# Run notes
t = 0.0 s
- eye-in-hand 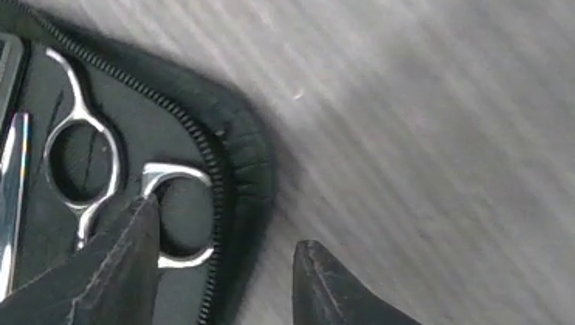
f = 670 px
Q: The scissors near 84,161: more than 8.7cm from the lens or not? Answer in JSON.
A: {"estimate": true}
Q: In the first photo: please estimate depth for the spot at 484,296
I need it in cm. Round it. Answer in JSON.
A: {"estimate_cm": 16}
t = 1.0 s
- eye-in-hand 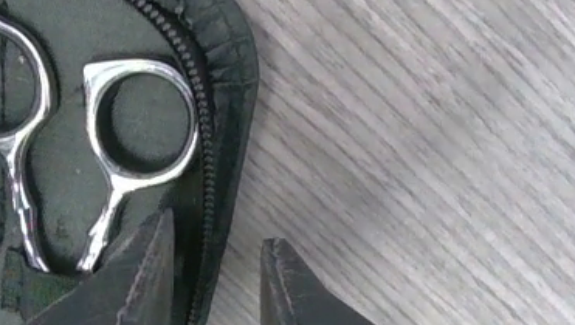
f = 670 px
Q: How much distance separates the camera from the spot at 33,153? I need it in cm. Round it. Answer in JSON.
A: {"estimate_cm": 15}
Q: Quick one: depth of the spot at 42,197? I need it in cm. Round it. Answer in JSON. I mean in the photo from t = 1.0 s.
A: {"estimate_cm": 15}
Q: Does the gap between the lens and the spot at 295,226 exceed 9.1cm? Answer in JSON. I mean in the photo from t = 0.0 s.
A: {"estimate": true}
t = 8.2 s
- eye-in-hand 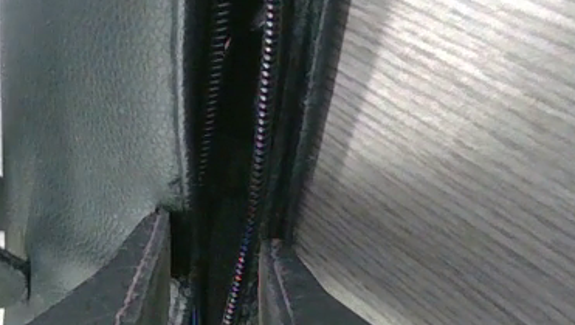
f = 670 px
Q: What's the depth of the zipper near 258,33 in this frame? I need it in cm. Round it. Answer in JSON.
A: {"estimate_cm": 14}
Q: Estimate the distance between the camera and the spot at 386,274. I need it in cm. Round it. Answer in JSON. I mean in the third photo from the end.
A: {"estimate_cm": 17}
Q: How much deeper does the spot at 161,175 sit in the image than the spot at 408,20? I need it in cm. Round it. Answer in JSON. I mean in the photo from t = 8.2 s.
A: {"estimate_cm": 2}
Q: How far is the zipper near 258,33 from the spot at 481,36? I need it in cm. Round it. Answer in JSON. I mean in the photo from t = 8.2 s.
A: {"estimate_cm": 4}
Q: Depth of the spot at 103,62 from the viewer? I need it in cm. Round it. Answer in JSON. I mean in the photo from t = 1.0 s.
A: {"estimate_cm": 14}
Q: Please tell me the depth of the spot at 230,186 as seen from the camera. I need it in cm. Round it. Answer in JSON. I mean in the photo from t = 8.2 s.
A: {"estimate_cm": 15}
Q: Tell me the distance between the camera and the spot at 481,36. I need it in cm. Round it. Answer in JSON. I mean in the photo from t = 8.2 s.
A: {"estimate_cm": 12}
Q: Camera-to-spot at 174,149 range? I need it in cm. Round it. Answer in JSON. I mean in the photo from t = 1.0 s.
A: {"estimate_cm": 15}
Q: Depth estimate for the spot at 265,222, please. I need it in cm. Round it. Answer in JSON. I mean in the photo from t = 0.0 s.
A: {"estimate_cm": 18}
